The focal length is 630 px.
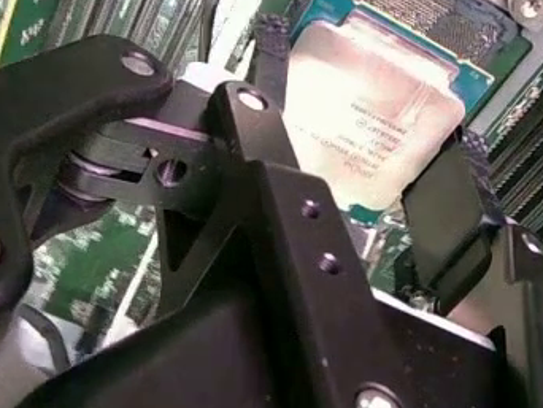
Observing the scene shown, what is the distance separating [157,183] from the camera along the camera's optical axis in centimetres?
10.5

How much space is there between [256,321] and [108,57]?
52 millimetres

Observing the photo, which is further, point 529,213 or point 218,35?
point 529,213

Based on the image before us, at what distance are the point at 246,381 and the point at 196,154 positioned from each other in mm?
46

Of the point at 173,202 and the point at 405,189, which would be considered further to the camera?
the point at 405,189

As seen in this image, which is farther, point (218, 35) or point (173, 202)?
point (218, 35)

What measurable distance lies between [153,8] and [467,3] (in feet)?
0.253

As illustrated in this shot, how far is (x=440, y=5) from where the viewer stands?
147 millimetres

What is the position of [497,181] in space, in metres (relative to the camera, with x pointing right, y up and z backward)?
(0.065, 0.006, -0.179)

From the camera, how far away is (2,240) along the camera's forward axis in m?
0.066

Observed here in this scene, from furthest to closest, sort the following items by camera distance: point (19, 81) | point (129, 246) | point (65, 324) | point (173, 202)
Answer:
point (65, 324), point (129, 246), point (173, 202), point (19, 81)

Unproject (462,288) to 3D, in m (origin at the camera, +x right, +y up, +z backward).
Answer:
(0.037, -0.016, -0.121)

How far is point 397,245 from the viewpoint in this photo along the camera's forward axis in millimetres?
199

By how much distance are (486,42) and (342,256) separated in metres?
0.095

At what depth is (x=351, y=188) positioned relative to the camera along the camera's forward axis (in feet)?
0.514

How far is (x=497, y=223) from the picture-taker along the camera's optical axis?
0.401 ft

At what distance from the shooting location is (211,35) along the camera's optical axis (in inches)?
6.29

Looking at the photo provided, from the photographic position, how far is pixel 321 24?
13.2cm

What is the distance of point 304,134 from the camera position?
0.147m

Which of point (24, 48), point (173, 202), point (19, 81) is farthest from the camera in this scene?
point (24, 48)

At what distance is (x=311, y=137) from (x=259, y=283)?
0.241 feet

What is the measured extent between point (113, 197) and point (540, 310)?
69 mm

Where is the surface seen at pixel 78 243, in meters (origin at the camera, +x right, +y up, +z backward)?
(-0.063, -0.013, -0.213)
